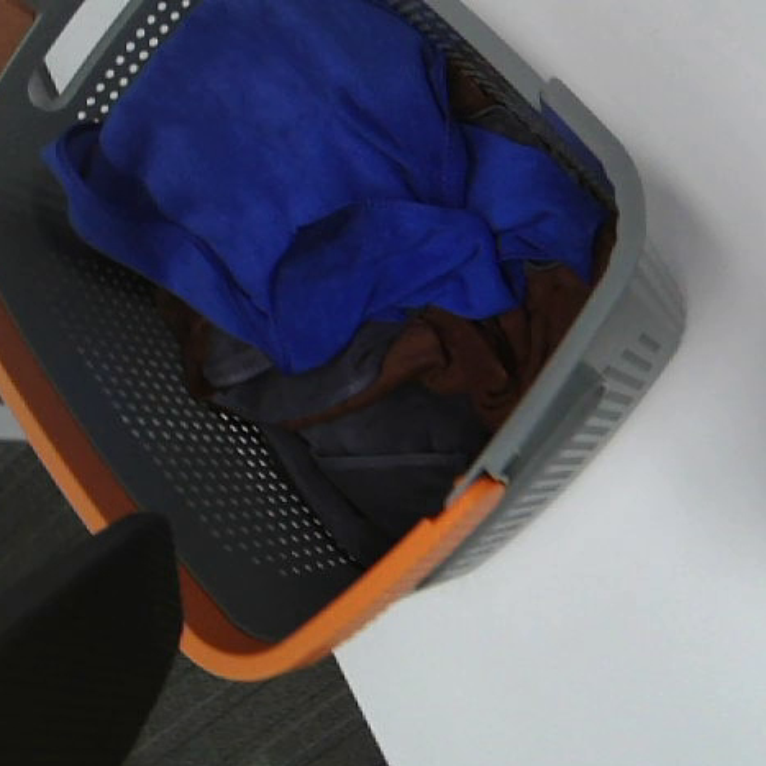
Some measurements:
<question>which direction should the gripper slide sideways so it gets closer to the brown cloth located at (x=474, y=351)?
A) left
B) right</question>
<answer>A</answer>
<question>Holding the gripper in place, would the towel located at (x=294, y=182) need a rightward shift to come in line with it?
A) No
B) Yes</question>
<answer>B</answer>
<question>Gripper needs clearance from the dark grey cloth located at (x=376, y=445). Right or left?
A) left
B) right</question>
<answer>B</answer>
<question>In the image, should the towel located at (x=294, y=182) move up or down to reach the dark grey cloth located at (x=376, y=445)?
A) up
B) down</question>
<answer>B</answer>
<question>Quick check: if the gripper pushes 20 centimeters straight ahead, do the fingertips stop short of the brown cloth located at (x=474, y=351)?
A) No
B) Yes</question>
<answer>B</answer>
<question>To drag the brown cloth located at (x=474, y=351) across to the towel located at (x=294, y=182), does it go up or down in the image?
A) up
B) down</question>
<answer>A</answer>
